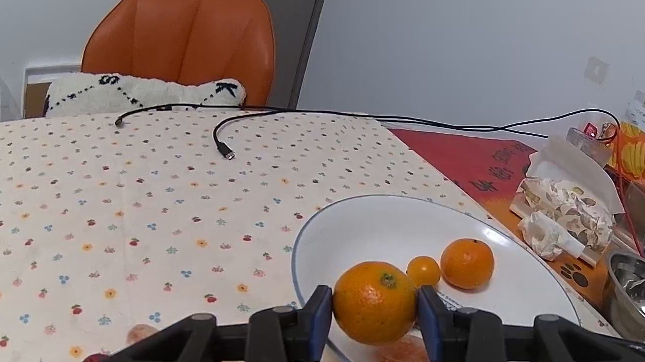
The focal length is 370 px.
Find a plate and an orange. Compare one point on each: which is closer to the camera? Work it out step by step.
Plate: pixel (393, 229), depth ≈ 30.3 cm
Orange: pixel (373, 294), depth ≈ 14.1 cm
Comparison: 14.1 < 30.3
Closer: orange
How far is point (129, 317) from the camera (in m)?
0.174
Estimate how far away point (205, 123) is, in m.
0.425
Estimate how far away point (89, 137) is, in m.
0.316
